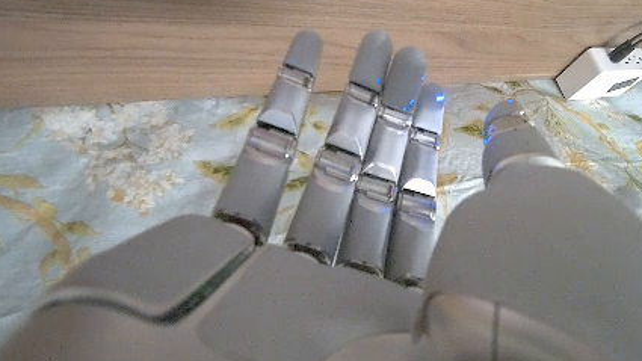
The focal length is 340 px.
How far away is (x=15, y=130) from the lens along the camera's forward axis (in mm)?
368

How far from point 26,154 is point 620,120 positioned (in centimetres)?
79.2

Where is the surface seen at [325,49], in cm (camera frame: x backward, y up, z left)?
(-36.8, 12.9, -0.8)

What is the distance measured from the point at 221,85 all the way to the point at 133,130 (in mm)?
94

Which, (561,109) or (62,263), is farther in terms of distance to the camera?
(561,109)

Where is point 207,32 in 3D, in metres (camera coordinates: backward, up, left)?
(-0.329, 0.121, 0.096)

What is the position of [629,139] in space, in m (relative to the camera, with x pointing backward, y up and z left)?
(-0.470, 0.064, -0.511)

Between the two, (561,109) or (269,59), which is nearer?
(269,59)

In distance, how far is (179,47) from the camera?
33.8 centimetres

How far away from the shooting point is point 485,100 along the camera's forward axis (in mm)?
449

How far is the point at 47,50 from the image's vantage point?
1.055ft

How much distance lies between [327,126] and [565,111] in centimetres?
39.8

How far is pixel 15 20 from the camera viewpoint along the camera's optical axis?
0.296 metres

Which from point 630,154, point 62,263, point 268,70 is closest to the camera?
point 62,263

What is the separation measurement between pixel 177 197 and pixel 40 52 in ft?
0.466

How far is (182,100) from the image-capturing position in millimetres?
399

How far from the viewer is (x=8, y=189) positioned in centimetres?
35.1

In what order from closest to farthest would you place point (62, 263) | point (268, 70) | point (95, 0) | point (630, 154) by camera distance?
point (95, 0)
point (62, 263)
point (268, 70)
point (630, 154)

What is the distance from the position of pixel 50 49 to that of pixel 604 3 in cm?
59.2

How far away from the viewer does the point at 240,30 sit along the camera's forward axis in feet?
1.092

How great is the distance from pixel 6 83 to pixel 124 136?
8.5cm

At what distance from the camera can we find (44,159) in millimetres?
364
